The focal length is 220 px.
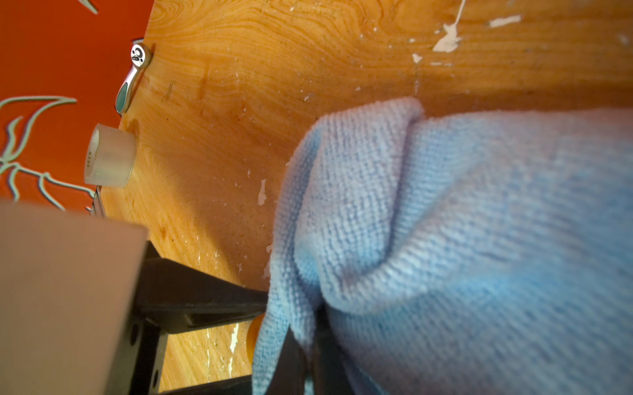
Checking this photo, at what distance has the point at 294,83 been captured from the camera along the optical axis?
16.7 cm

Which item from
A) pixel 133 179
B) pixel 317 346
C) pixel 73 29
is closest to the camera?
pixel 317 346

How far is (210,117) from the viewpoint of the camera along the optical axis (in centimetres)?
23.7

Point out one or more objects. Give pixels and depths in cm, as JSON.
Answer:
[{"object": "tape roll", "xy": [109, 155], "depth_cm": 35.3}]

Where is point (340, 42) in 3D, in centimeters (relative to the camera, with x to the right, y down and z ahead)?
(2.1, -9.2, 14.6)

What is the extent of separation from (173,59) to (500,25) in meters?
0.38

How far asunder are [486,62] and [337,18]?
3.85 inches

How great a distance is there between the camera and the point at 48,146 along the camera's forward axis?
0.45 metres

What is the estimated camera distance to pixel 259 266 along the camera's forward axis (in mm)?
163

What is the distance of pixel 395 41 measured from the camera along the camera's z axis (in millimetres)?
123

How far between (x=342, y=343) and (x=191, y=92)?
0.987 feet

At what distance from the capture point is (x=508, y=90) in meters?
0.09

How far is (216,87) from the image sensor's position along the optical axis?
9.36 inches

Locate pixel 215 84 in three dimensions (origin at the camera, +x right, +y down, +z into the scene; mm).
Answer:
(-103, -109, 241)

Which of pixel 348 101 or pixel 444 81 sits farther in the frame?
pixel 348 101

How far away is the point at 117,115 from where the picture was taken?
0.49 meters

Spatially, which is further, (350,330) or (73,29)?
(73,29)

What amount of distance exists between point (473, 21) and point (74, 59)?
63.5 cm
